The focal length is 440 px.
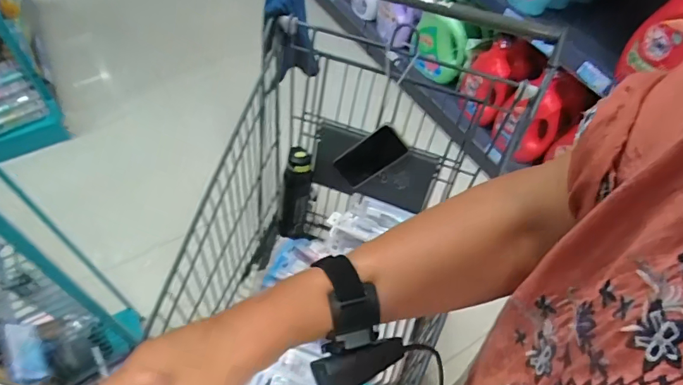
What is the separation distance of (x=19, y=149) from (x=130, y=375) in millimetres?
1763

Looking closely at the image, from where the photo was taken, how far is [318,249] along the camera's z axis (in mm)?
948

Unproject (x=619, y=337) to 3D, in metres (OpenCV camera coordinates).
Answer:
(0.138, 0.072, 0.220)

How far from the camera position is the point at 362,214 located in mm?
975

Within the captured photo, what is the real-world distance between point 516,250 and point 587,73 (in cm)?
107.1

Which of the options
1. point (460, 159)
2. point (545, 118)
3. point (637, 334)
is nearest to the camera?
point (637, 334)

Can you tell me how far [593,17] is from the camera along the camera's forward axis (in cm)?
129.8

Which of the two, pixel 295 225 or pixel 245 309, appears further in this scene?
pixel 295 225

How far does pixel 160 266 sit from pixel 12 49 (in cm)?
86.7

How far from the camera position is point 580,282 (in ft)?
0.884

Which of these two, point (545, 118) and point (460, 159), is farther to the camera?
point (545, 118)

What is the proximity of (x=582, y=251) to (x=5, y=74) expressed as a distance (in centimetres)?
175.3

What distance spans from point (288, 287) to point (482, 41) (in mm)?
1421

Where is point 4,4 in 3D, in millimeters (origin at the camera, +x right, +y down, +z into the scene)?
(-1250, -698, 1640)

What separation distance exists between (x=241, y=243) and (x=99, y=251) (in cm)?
127.7

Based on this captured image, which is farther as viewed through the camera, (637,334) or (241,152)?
(241,152)

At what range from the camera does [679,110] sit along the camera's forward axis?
0.748 ft

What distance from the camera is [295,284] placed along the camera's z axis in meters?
0.313

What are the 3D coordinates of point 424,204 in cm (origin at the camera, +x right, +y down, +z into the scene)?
(17.2, 2.4, 92.1)

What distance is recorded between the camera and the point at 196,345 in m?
0.293

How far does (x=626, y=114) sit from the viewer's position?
0.848ft

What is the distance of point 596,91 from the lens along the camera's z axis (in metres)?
1.218

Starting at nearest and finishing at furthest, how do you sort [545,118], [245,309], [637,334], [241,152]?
1. [637,334]
2. [245,309]
3. [241,152]
4. [545,118]
